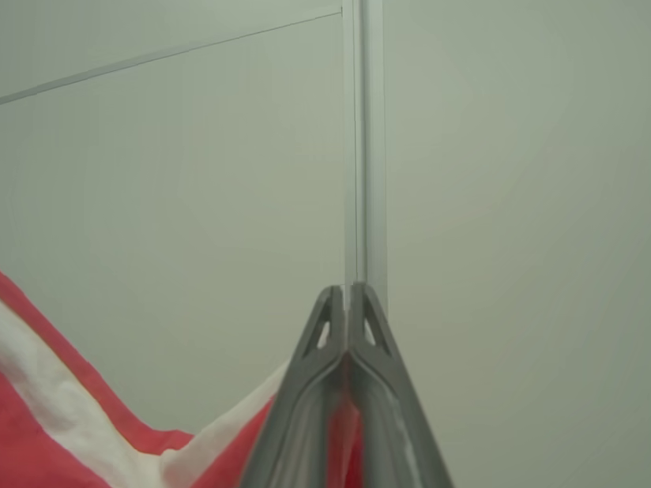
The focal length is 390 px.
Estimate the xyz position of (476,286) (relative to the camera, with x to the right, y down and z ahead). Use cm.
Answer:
(19.6, 5.5, 49.9)

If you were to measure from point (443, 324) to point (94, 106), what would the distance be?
2.644 ft

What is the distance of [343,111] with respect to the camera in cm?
61.6

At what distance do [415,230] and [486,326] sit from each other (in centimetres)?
15.7

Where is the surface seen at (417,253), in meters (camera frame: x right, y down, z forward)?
(0.127, 0.013, 0.535)

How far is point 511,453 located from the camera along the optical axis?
451 mm

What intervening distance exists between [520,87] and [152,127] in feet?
2.083

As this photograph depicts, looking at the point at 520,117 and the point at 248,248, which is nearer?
the point at 520,117

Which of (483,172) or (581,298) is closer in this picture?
(581,298)

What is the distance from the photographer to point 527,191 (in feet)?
1.617

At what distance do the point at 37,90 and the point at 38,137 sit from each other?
0.120m

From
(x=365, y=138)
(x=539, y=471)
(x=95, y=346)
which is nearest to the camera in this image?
(x=539, y=471)

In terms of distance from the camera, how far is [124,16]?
832 mm

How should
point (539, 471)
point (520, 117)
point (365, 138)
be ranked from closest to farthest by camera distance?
1. point (539, 471)
2. point (520, 117)
3. point (365, 138)

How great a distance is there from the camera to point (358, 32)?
62.4cm

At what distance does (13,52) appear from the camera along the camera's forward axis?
956mm

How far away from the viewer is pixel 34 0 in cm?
96.1

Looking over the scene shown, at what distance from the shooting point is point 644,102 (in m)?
0.455

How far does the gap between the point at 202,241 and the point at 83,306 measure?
291mm

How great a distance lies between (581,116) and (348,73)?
13.30 inches

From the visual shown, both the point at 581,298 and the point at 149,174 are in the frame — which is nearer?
the point at 581,298

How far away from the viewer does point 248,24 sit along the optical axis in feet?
2.321

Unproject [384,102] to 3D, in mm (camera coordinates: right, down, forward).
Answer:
(88, -214, 590)
